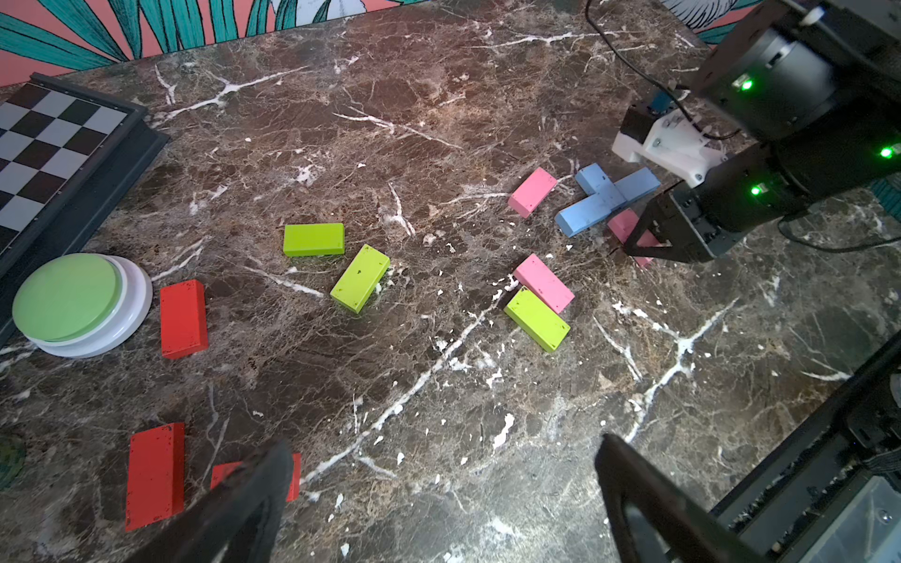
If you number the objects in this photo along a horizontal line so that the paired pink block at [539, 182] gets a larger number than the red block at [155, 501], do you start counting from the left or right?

Left.

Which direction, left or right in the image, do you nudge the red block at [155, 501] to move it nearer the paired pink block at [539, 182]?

Right.

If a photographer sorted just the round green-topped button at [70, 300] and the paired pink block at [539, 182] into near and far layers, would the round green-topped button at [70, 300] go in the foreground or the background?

The foreground.

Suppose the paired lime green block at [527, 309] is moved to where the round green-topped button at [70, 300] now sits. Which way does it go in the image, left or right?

Left.

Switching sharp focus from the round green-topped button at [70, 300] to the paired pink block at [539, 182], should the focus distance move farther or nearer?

Farther.

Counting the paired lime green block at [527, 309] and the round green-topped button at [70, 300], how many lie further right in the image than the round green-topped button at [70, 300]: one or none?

One.

